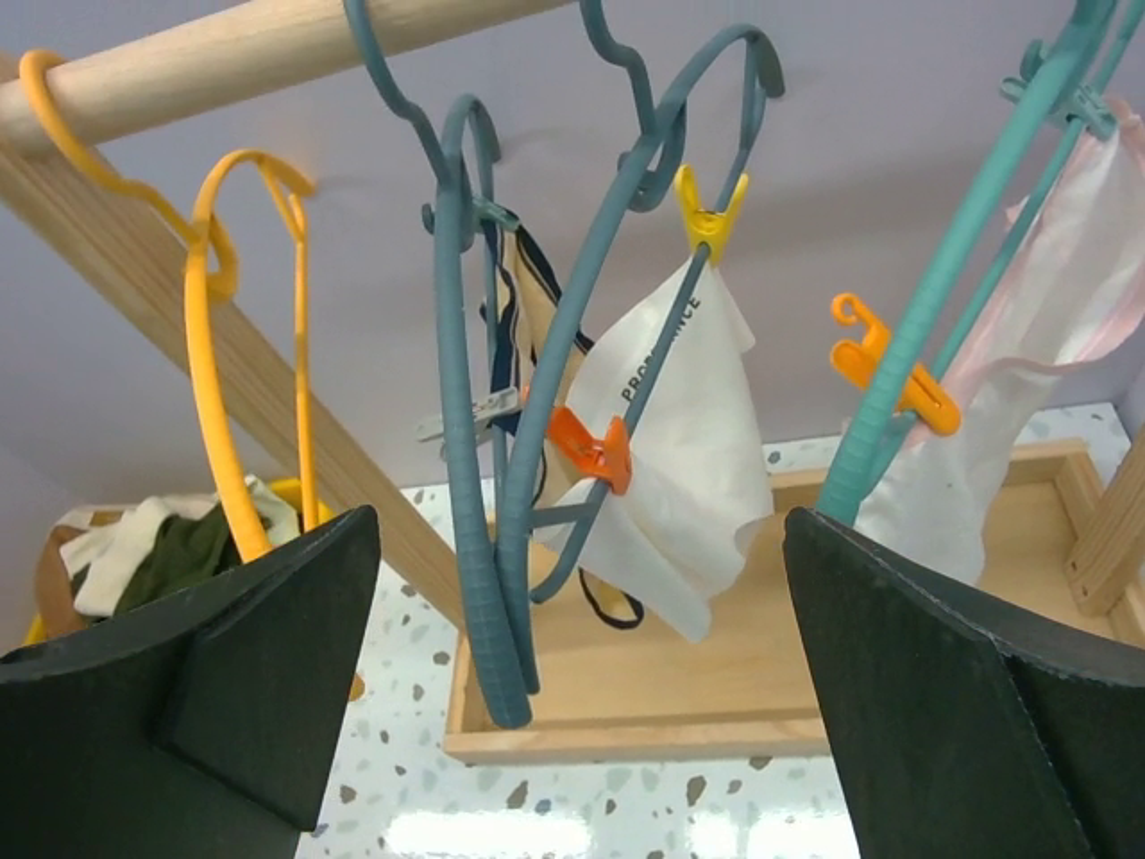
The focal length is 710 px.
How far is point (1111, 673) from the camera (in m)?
0.062
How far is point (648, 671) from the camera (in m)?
0.646
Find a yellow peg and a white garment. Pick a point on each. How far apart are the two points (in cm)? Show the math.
Yellow peg: pixel (709, 228), depth: about 33.5 cm
White garment: pixel (1067, 303), depth: about 32.6 cm
Offset across the image: about 17.1 cm
Depth offset = 33.5 - 32.6 = 0.9 cm
Total distance = sqrt(offset across the image^2 + depth offset^2) = sqrt(17.1^2 + 0.9^2) = 17.1 cm
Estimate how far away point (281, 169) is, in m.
0.463
